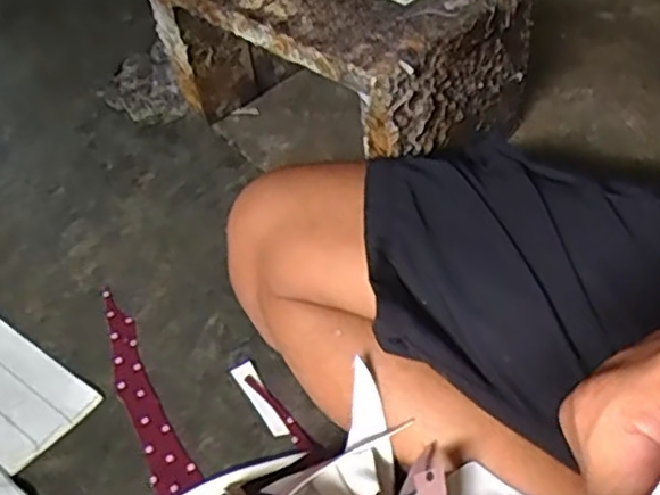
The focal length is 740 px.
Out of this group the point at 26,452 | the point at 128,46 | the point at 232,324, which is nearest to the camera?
the point at 26,452

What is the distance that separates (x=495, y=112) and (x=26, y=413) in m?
0.473

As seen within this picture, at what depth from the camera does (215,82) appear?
0.798 meters

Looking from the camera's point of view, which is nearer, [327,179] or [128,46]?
[327,179]

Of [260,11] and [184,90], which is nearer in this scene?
[260,11]

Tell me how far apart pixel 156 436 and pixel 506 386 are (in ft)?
0.902

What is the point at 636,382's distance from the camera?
227 mm

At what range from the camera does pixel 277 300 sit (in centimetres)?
50.3

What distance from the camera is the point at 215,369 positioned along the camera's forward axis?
60.0cm

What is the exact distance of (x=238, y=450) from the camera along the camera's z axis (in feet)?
1.794

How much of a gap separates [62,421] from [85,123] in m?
0.387

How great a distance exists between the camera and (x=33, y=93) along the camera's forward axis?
923mm

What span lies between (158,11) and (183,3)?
0.170 ft

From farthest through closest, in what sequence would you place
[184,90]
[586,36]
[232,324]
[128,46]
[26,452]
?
[128,46], [586,36], [184,90], [232,324], [26,452]

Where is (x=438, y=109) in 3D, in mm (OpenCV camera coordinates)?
(90, -114, 608)

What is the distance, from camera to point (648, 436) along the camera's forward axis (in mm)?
220

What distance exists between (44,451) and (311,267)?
0.250 m

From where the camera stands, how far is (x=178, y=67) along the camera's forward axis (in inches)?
30.35

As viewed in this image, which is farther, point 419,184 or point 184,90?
point 184,90

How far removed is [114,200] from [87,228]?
0.038m

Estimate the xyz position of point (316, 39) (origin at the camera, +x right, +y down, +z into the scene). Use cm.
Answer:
(-1.0, -16.9, 60.3)

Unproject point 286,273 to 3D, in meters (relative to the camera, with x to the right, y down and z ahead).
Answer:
(-0.028, 0.017, 0.493)

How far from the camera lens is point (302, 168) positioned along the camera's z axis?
1.752 ft
